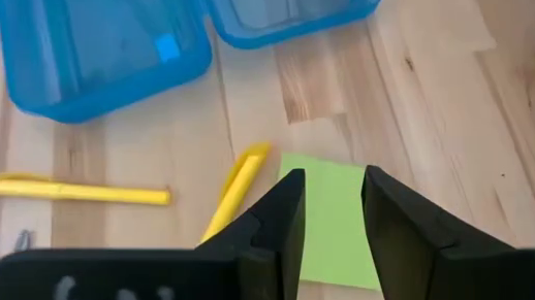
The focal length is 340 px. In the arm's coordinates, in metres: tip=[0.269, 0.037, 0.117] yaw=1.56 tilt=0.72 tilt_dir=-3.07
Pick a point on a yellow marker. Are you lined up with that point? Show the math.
Yellow marker: pixel (6, 185)
Going straight down, the gripper lands at: (330, 218)
Error right in the image ≈ -0.225 m
Error up in the image ≈ 0.021 m
Image right, in the arm's axes = (cos(yaw), sin(yaw)) = (cos(1.56), sin(1.56)) = (0.011, 1.000)
Image up, in the arm's axes = (-sin(yaw), cos(yaw)) = (-1.000, 0.011)
Move = error right * image right + error up * image up = -0.225 * (0.011, 1.000) + 0.021 * (-1.000, 0.011) = (-0.023, -0.225) m
New position = tip + move = (0.269, 0.037) + (-0.023, -0.225) = (0.246, -0.188) m
Length of the move = sqrt((-0.023)^2 + (-0.225)^2) = 0.226 m
Lined up (within 0.02 m)? 0.226 >= 0.02, so no
